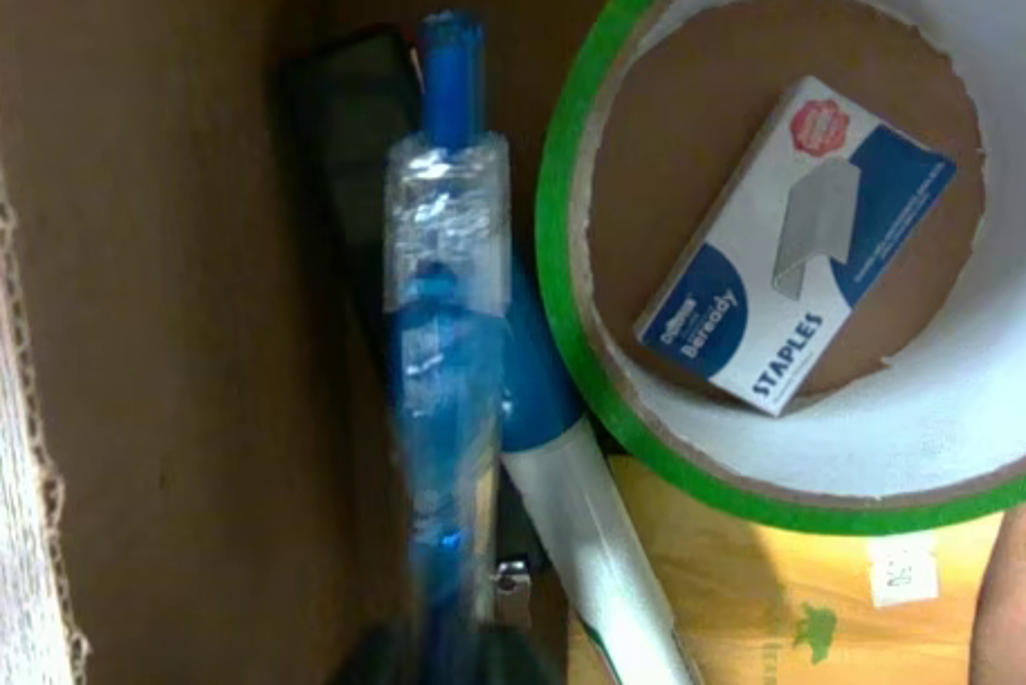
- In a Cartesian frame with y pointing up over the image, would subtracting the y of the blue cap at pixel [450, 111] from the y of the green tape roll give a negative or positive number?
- negative
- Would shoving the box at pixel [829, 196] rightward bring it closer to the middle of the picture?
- no
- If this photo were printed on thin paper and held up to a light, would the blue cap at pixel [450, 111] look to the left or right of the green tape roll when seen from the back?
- right
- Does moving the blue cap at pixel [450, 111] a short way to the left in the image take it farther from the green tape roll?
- yes
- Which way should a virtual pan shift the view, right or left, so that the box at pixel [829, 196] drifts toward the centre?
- right
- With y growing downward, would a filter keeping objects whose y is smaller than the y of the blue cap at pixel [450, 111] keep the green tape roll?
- no
